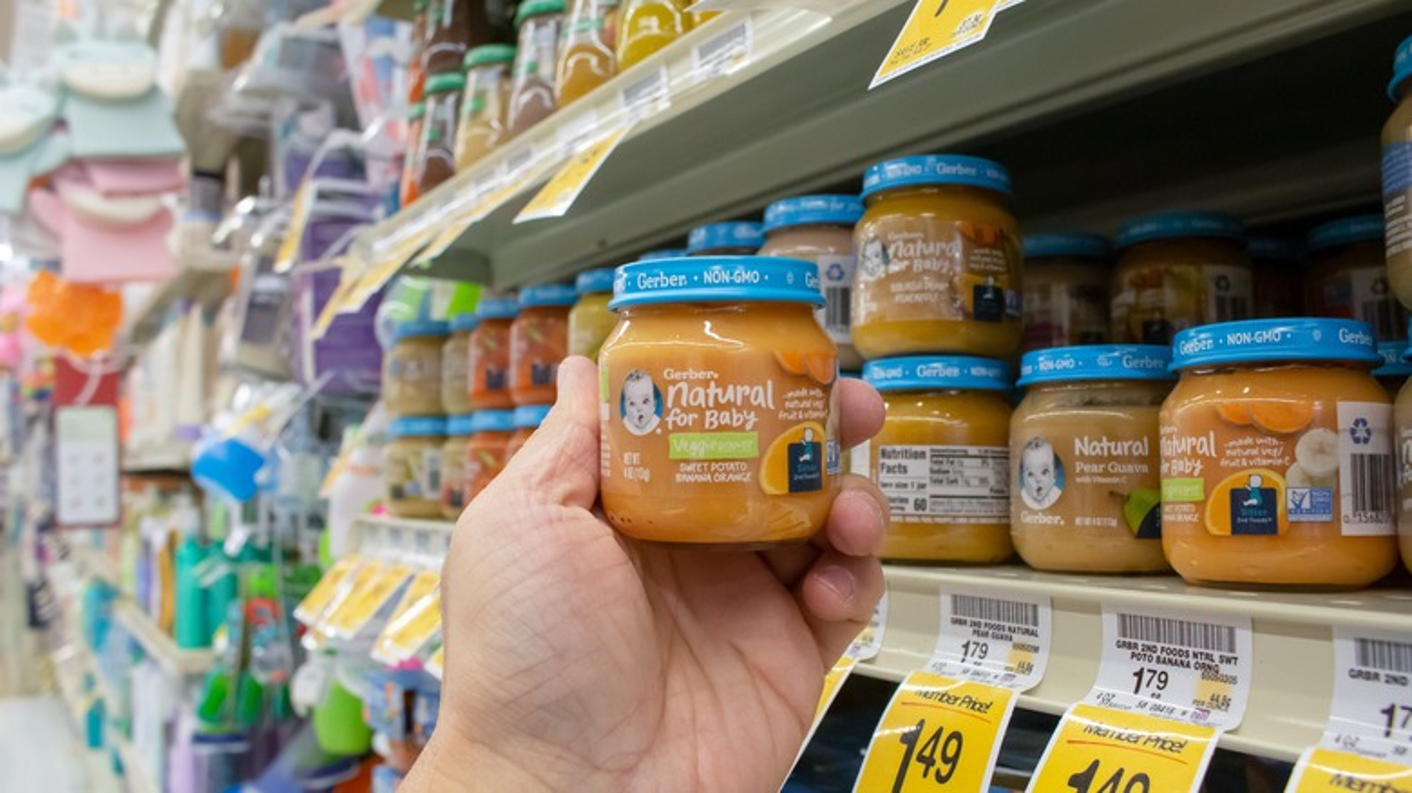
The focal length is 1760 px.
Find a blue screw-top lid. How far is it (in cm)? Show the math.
Pixel: (717, 281)
Opposite edges: (614, 283), (817, 279)
Apparent size = √((817 − 614)² + (283 − 279)²) = 203 px
Actual size ≈ 5.4 cm
Depth = focal length × actual size / apparent size = 1760 × 5.4 / 203 = 46.8 cm
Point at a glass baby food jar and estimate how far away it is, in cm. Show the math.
Pixel: (719, 402)
Opposite edges: (715, 257), (719, 544)
Apparent size = √((719 − 715)² + (544 − 257)²) = 287 px
Actual size ≈ 7.5 cm
Depth = focal length × actual size / apparent size = 1760 × 7.5 / 287 = 46.0 cm
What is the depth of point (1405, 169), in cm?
44.7
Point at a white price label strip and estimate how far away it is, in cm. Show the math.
Pixel: (1175, 665)
Opposite edges: (1103, 656), (1249, 676)
Apparent size = √((1249 − 1103)² + (676 − 656)²) = 147 px
Actual size ≈ 3.9 cm
Depth = focal length × actual size / apparent size = 1760 × 3.9 / 147 = 46.7 cm
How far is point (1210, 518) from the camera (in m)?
0.467
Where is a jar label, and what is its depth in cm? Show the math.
Pixel: (1278, 468)
Opposite edges: (1163, 466), (1392, 468)
Apparent size = √((1392 − 1163)² + (468 − 466)²) = 229 px
Actual size ≈ 6.0 cm
Depth = focal length × actual size / apparent size = 1760 × 6.0 / 229 = 46.1 cm
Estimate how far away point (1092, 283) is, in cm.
61.2
